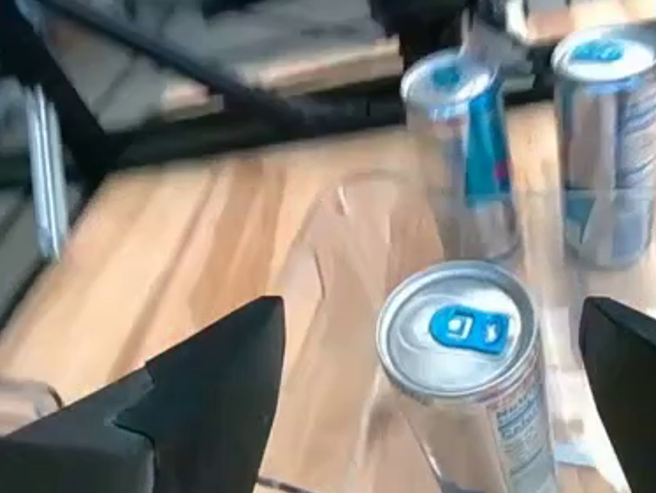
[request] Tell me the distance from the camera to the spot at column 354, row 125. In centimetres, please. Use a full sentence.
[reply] The distance from the camera to the spot at column 354, row 125 is 52.9 centimetres.
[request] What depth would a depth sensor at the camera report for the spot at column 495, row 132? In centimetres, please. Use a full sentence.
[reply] From where the picture was taken, the spot at column 495, row 132 is about 29.5 centimetres away.
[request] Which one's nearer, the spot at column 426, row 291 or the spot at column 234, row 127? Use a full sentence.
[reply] Between the spot at column 426, row 291 and the spot at column 234, row 127, the one that comes first in depth is the spot at column 426, row 291.
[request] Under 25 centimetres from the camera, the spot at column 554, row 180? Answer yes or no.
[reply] no
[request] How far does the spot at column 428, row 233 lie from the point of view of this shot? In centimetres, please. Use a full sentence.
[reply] The depth of the spot at column 428, row 233 is 41.2 centimetres.
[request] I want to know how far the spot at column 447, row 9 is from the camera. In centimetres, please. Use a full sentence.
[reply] In camera coordinates, the spot at column 447, row 9 has a depth of 41.8 centimetres.
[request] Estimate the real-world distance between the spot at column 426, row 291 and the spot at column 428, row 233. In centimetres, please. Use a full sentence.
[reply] The vector from the spot at column 426, row 291 to the spot at column 428, row 233 has a length of 22.3 centimetres.
